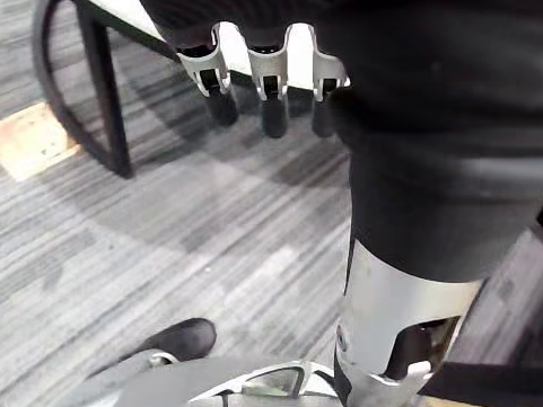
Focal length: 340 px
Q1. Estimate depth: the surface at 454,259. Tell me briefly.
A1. About 57 mm.

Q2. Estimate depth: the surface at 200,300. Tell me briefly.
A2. About 578 mm.

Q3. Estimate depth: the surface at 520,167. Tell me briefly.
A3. About 46 mm.

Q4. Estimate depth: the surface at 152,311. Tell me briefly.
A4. About 562 mm.

